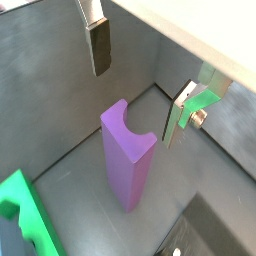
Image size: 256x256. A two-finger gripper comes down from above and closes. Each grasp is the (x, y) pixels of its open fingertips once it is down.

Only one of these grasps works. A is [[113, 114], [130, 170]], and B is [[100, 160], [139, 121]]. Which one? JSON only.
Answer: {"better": "B", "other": "finger_hits_object"}

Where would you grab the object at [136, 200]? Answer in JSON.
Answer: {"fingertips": [[95, 131], [161, 151]]}

